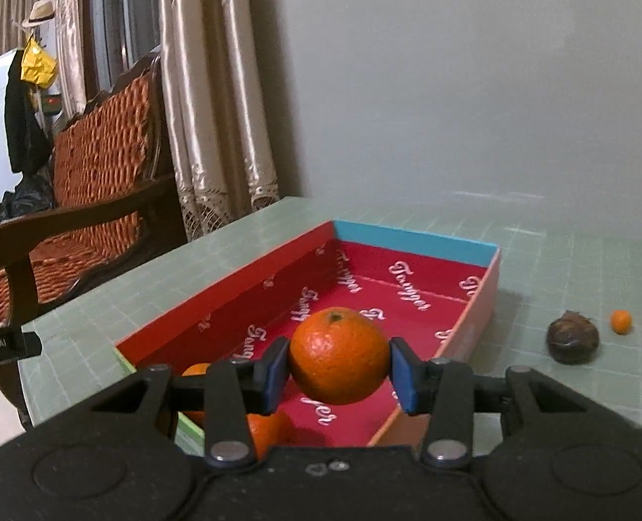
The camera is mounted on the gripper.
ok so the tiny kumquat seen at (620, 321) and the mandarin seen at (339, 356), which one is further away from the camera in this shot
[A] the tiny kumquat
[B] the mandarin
A
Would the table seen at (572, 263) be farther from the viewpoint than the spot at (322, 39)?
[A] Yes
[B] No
B
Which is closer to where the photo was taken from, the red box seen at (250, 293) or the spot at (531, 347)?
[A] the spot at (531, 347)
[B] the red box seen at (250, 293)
A
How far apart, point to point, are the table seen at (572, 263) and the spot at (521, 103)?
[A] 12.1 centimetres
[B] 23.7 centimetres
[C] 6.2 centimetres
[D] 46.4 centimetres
B
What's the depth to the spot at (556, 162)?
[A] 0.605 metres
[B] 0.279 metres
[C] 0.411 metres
C
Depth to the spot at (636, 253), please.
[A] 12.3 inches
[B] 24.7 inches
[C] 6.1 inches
A
